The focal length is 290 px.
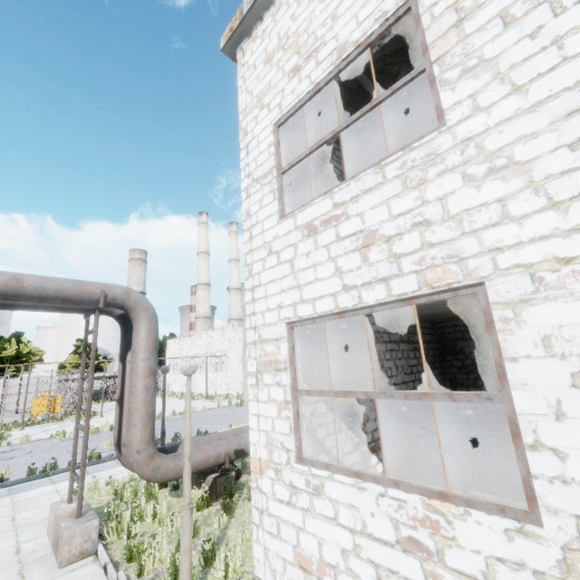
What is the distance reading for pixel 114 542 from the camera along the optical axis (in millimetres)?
5852

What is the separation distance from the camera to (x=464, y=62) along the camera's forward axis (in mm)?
3279

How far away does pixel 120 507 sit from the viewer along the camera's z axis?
7258mm

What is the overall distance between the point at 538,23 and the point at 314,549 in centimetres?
654

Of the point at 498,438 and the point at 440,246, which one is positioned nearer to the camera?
the point at 440,246

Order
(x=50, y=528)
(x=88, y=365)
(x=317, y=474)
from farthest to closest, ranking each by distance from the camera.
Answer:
(x=88, y=365)
(x=50, y=528)
(x=317, y=474)

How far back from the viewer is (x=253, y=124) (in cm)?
633

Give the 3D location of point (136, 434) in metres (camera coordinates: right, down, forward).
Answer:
(-3.43, 3.22, 6.47)

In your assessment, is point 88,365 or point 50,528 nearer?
point 50,528

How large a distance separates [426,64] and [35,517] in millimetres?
12129

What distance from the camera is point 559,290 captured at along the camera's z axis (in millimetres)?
2482

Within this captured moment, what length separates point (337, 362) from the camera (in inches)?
271

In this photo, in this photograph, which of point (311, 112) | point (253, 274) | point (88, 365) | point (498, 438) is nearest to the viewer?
point (253, 274)

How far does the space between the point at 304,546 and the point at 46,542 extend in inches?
231

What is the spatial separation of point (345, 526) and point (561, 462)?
252 centimetres

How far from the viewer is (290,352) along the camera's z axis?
474 cm

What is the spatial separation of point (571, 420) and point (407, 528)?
77.8 inches

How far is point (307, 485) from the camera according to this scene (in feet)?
13.5

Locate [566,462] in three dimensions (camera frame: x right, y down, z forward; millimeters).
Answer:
(2224, 1387, 2330)

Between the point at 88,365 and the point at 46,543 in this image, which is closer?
the point at 46,543

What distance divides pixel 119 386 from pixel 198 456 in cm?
268

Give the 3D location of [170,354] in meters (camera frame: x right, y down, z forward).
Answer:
(-18.02, 9.80, 43.84)

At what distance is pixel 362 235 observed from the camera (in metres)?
3.97
